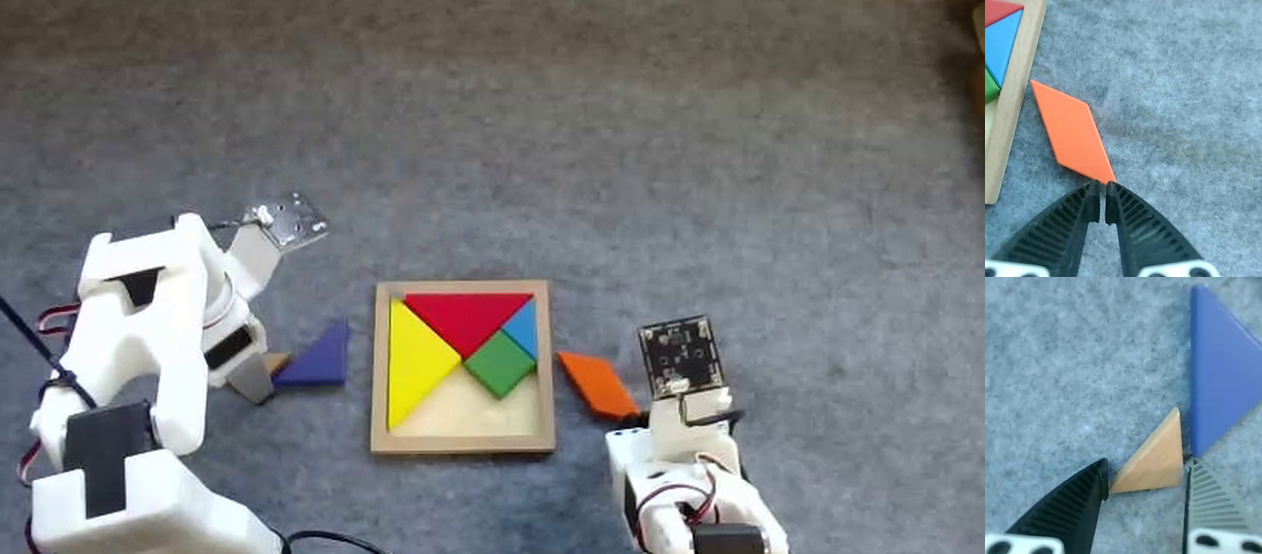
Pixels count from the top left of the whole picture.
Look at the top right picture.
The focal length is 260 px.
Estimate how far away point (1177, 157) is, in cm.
14.8
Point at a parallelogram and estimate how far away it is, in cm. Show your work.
Pixel: (1073, 131)
Opposite edges: (1049, 139), (1095, 122)
Apparent size = √((1095 - 1049)² + (139 - 122)²) = 49 px
Physical size ≈ 2.5 cm
Distance from the camera = focal length · physical size / apparent size = 260 · 2.5 / 49 = 13.3 cm
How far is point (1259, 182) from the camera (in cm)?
15.0
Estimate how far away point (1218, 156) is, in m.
0.15
